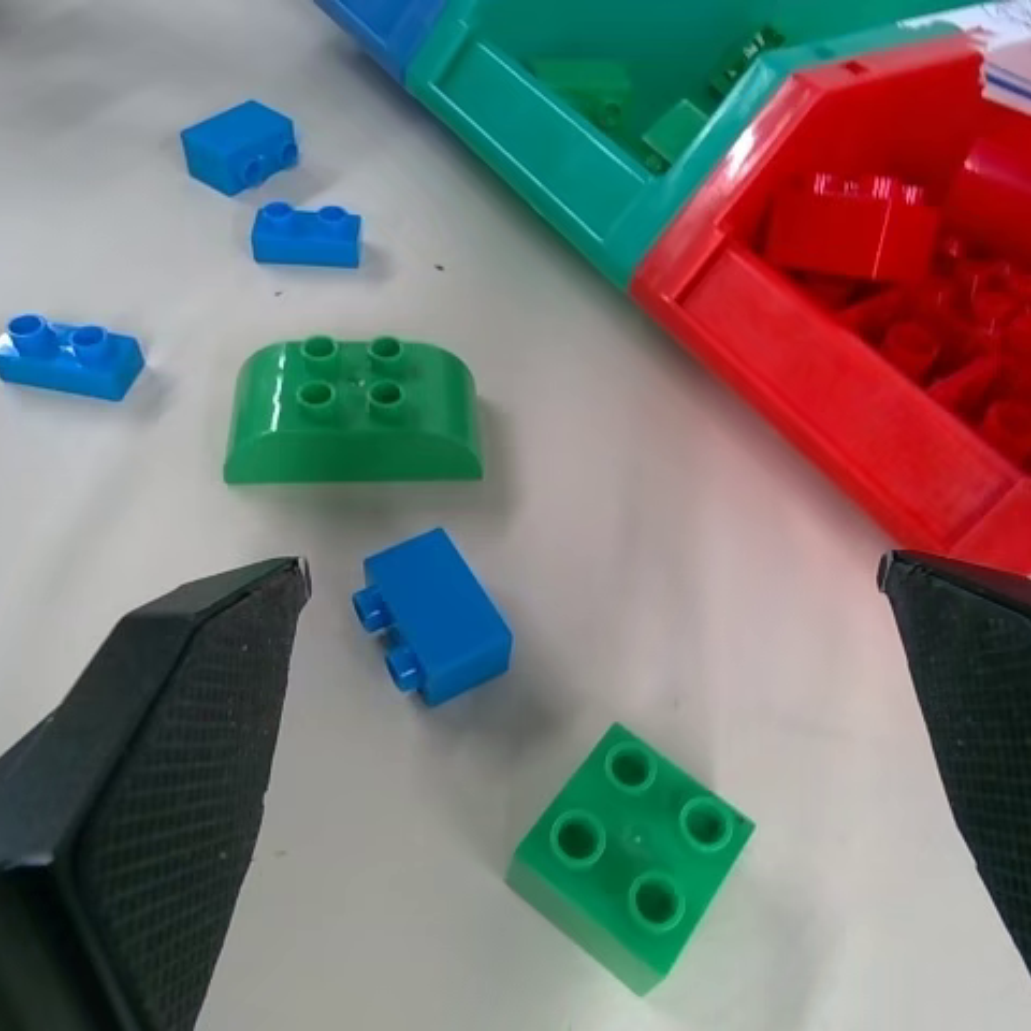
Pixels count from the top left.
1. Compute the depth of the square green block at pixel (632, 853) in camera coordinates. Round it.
15 centimeters
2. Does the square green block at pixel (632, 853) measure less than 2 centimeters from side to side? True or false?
false
